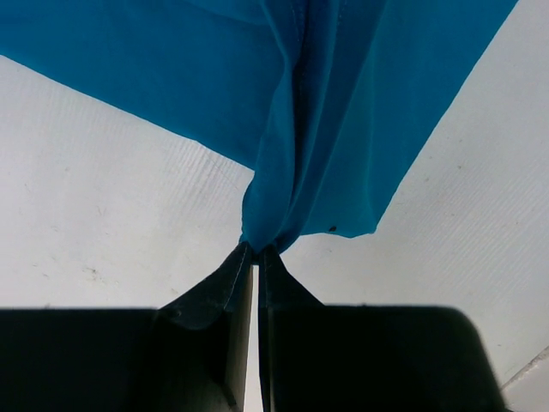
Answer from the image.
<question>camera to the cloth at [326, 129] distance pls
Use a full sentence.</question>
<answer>The distance between the lens and the cloth at [326, 129] is 211 mm.</answer>
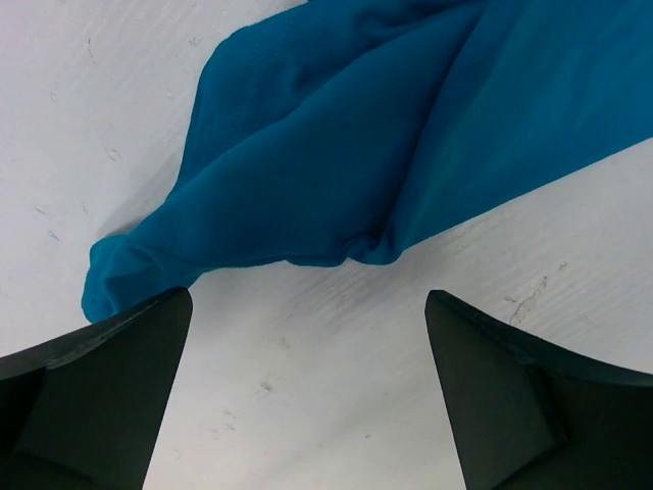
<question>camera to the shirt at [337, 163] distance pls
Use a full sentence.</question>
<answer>The distance between the lens and the shirt at [337, 163] is 133 mm.</answer>
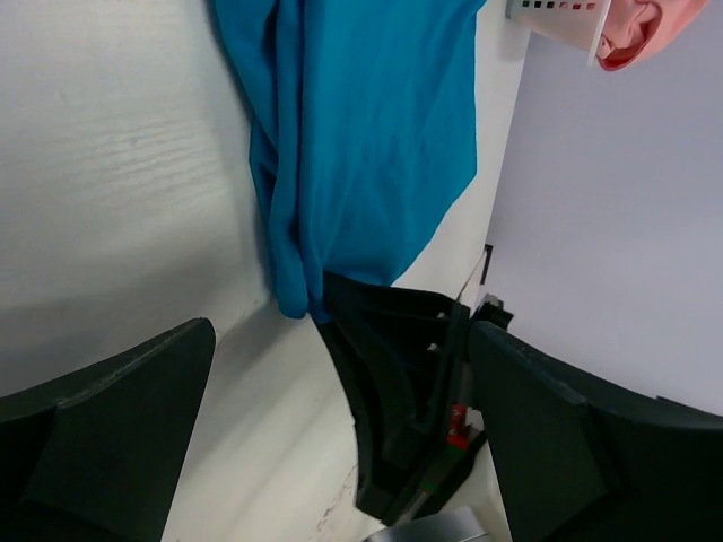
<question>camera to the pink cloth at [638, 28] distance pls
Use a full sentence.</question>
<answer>The distance between the lens and the pink cloth at [638, 28] is 449 mm.</answer>
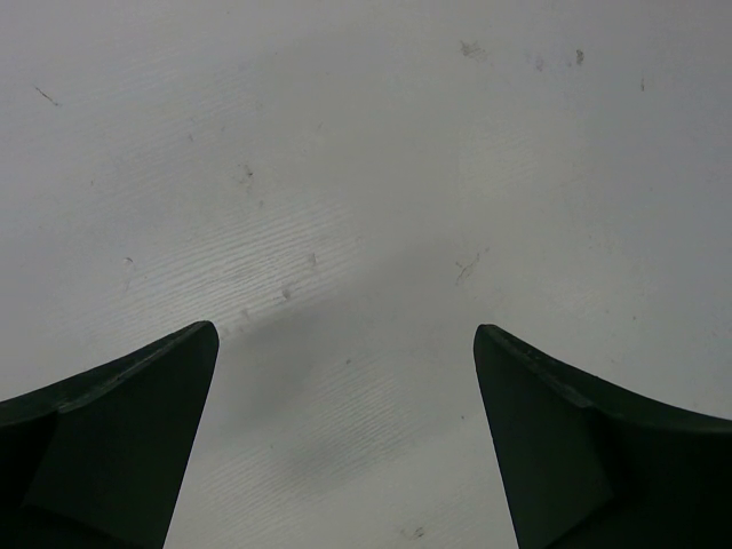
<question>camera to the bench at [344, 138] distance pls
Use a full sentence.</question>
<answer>The distance between the lens and the bench at [344, 138] is 315 mm.</answer>
